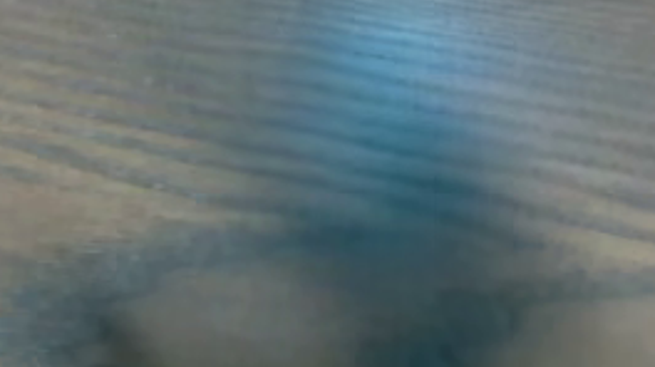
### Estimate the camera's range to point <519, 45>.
24.8 cm

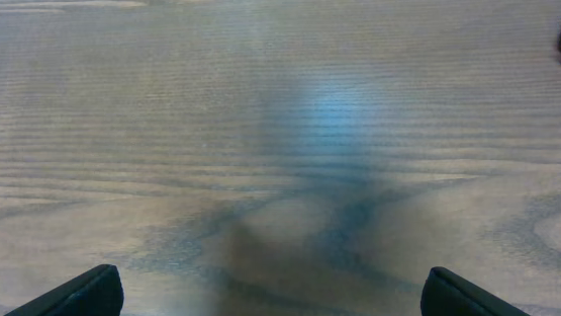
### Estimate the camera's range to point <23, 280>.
18.9 cm

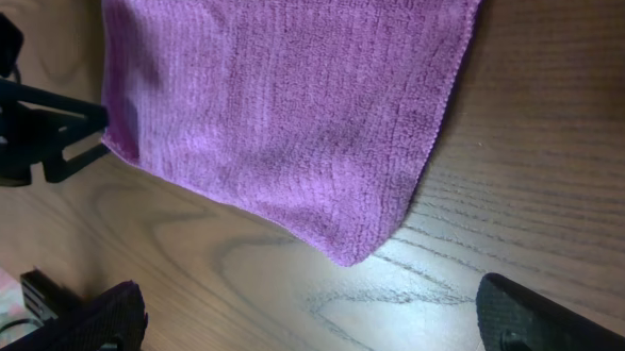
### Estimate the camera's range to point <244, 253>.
26.4 cm

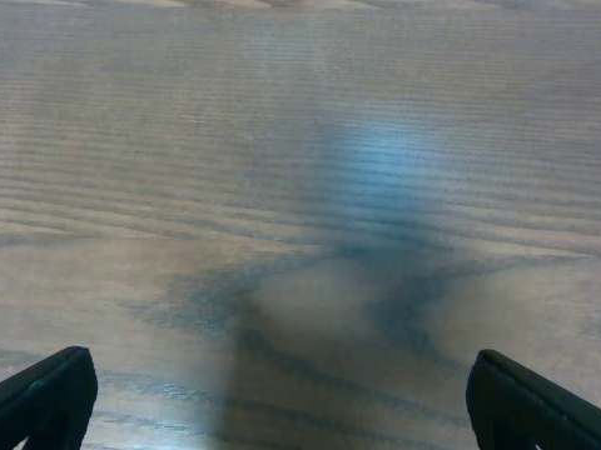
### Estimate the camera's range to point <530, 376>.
8.0 cm

